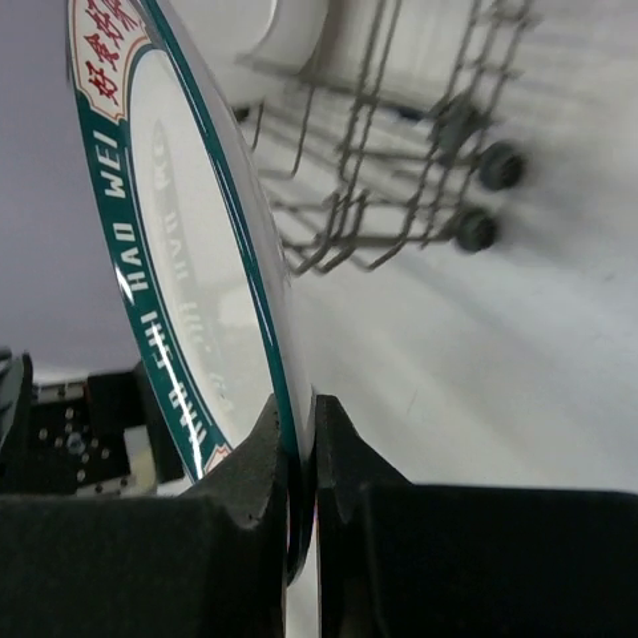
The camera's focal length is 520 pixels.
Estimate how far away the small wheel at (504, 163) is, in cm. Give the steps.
Real size ~ 3.1 cm
Edge pixels: (483, 185), (517, 150)
Apparent size = sqrt((517 - 483)**2 + (185 - 150)**2) = 49 px
Depth = focal length * real size / apparent size = 520 * 3.1 / 49 = 32.9 cm
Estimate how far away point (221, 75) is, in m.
0.51
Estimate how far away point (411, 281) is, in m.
0.47
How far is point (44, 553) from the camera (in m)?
0.03
